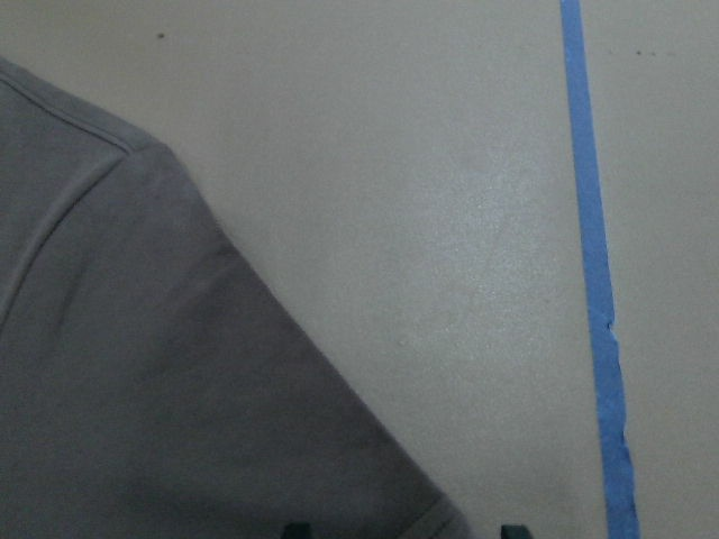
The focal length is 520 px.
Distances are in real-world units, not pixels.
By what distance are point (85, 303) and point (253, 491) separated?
101mm

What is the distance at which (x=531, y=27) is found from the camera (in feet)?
0.892

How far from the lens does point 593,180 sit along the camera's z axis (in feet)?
0.744

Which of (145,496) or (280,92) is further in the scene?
(280,92)

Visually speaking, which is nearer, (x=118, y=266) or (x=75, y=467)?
(x=75, y=467)

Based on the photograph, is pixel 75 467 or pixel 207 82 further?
pixel 207 82

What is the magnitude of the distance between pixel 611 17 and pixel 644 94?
5.5 cm

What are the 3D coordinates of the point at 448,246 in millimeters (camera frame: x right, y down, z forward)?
(36, -9, 215)

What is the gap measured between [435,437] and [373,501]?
30mm

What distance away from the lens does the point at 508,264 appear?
0.689 ft

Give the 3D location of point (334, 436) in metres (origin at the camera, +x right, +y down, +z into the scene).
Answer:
(-0.009, 0.059, 0.182)

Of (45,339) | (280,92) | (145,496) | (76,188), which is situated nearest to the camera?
(145,496)

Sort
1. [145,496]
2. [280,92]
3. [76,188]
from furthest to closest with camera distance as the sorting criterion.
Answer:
[280,92]
[76,188]
[145,496]

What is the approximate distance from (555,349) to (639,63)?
16.1cm

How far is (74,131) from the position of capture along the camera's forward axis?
0.248 meters

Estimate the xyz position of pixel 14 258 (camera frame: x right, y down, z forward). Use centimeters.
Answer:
(-14.6, -0.4, 21.8)

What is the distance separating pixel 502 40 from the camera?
26.8 centimetres

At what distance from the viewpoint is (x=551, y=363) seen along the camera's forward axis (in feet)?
0.626

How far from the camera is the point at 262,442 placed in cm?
18.2

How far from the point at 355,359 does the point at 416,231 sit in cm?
6.1

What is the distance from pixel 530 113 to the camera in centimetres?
24.5

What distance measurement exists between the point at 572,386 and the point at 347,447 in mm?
83

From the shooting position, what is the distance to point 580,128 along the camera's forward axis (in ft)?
0.788
